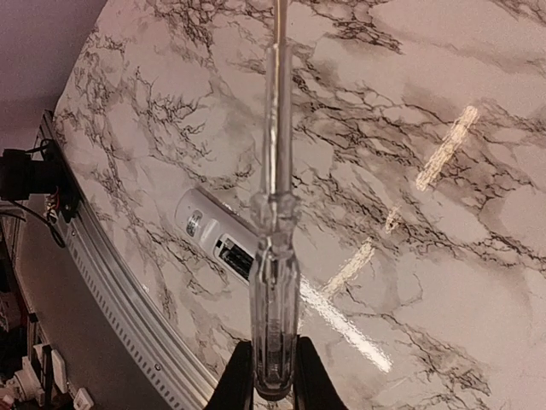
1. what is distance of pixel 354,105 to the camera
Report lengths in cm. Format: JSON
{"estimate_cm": 22.8}
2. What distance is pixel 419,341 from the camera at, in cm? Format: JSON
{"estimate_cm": 20.3}
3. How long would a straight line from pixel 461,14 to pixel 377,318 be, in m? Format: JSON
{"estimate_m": 0.271}
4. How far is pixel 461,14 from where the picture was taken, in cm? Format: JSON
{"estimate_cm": 17.8}
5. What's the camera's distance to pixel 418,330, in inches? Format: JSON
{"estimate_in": 8.0}
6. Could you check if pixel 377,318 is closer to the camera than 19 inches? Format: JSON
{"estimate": true}
